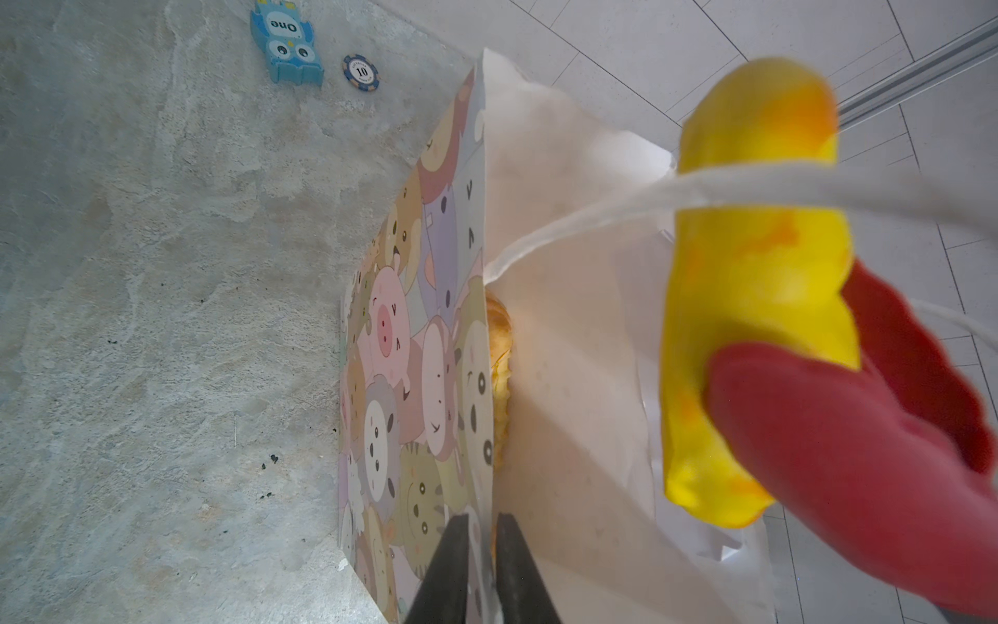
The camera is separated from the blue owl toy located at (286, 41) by 334 mm.
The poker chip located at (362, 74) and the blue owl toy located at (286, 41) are 74 mm apart.
